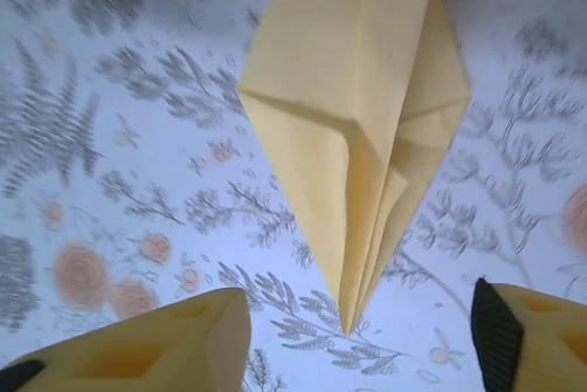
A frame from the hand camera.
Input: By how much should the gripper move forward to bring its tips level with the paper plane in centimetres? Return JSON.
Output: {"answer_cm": 13.6}
